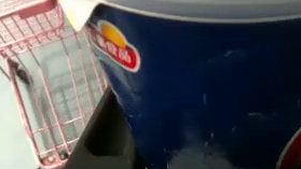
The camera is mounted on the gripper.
For the log: distance between the spot at column 51, row 74 and the spot at column 36, row 113? In feet, please.

0.6 feet.

what is distance of the spot at column 51, row 74 to the camera
In feet, please.

4.9 feet.

How far away does the spot at column 56, row 95 sit from the point where this was shot? In feet, please.

4.7 feet.

Depth reading at the spot at column 10, row 28? In feet, please.

2.6 feet.

distance from camera to the spot at column 15, row 151? In feet, please.

4.2 feet.

